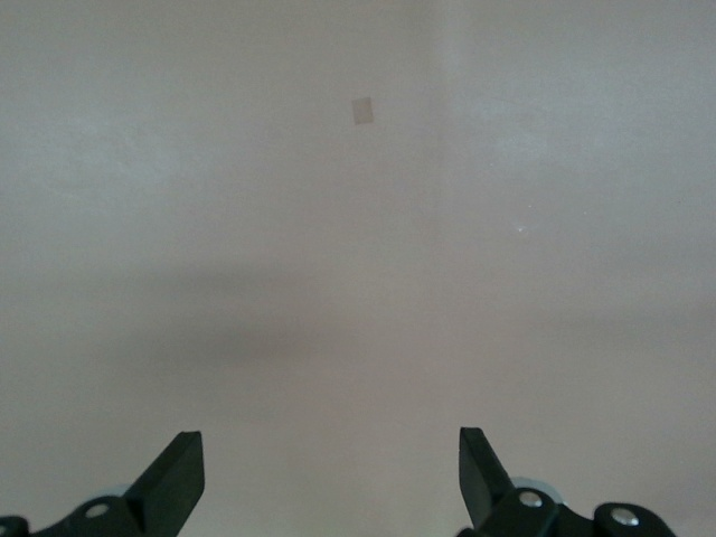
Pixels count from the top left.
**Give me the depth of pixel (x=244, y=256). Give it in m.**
~0.566m

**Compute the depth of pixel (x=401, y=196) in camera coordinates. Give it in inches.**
~21.3in

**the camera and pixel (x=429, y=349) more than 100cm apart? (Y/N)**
N

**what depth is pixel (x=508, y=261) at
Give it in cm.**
~55.3cm

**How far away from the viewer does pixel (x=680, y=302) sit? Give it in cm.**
~55.5cm

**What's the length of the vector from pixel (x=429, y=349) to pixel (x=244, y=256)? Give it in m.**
~0.273m

